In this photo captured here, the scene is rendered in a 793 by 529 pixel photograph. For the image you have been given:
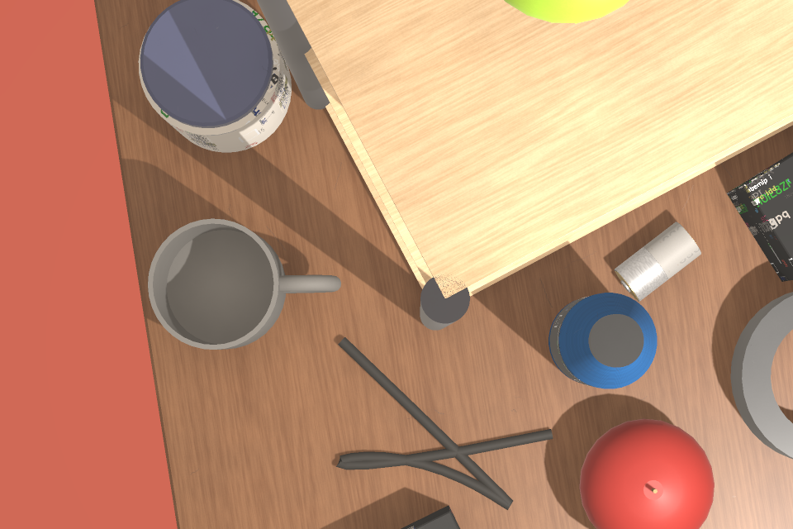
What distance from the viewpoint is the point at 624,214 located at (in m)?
1.37

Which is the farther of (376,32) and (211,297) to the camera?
(211,297)

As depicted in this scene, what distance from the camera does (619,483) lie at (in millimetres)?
1299

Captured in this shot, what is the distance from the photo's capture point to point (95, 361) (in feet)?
6.97

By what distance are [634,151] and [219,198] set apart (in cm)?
55.3

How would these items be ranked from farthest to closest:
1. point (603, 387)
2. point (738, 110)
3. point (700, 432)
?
point (700, 432), point (603, 387), point (738, 110)

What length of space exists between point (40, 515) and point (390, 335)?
0.84 m

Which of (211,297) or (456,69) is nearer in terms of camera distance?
(456,69)

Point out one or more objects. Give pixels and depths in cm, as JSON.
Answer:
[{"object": "jar", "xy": [216, 73], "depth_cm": 124.0}]

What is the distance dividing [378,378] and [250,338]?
0.10 metres

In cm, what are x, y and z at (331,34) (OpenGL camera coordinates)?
(-2.6, 9.3, -87.2)

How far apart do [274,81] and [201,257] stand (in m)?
0.16

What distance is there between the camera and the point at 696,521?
1310 millimetres

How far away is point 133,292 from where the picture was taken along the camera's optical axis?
212.6 cm

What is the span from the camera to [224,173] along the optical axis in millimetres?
1381

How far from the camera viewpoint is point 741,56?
87.0cm

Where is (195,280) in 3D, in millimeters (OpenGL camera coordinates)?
(-129, -10, -1374)

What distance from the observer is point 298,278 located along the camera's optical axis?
1.31 meters
